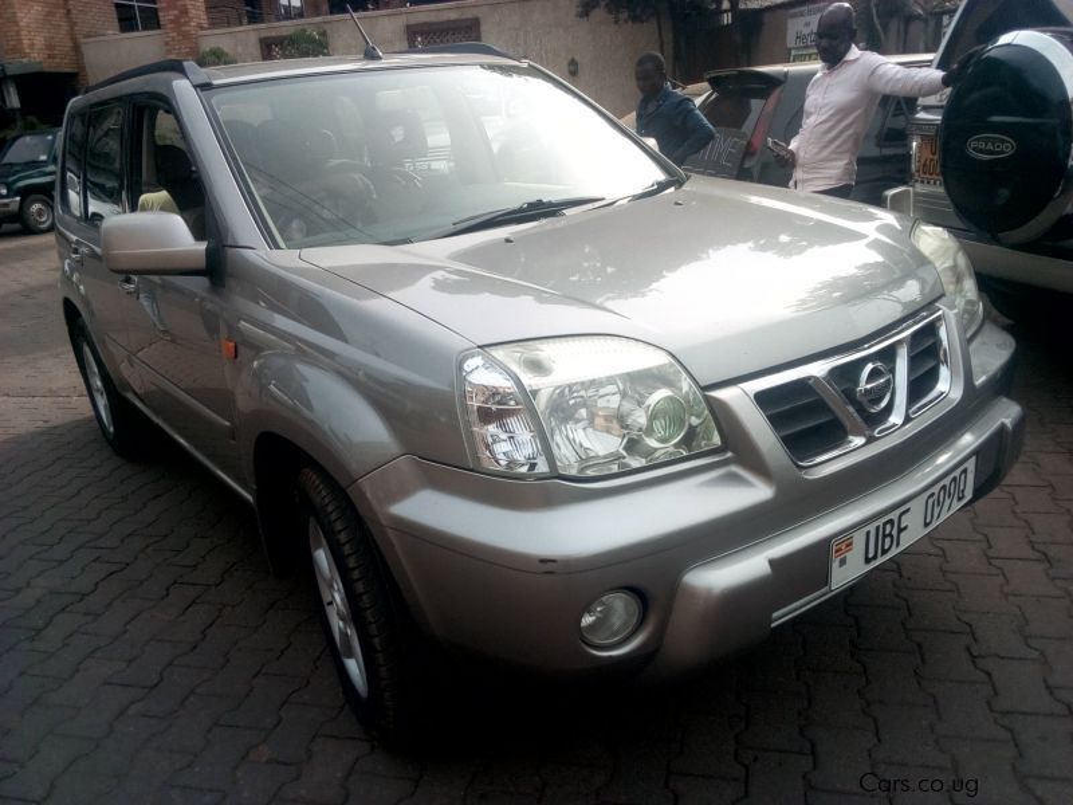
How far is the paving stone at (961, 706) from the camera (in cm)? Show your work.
Opposite edges: (933, 730), (1004, 730)
Real size ≈ 17.8 cm
Apparent size = 1004 - 933 = 71 px
Focal length ≈ 1030 px
Depth = focal length × real size / apparent size = 1030 × 17.8 / 71 = 258.2 cm
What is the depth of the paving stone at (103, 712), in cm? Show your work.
Opposite edges: (61, 689), (145, 690)
Real size ≈ 24.1 cm
Apparent size = √((145 - 61)² + (690 - 689)²) = 84 px
Depth = focal length × real size / apparent size = 1030 × 24.1 / 84 = 295.5 cm
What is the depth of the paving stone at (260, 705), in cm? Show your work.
Opposite edges: (222, 719), (293, 719)
Real size ≈ 20.2 cm
Apparent size = 293 - 222 = 71 px
Depth = focal length × real size / apparent size = 1030 × 20.2 / 71 = 293.0 cm
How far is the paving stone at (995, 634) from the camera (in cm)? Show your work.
Opposite edges: (969, 652), (1037, 652)
Real size ≈ 19.0 cm
Apparent size = 1037 - 969 = 68 px
Depth = focal length × real size / apparent size = 1030 × 19.0 / 68 = 287.8 cm
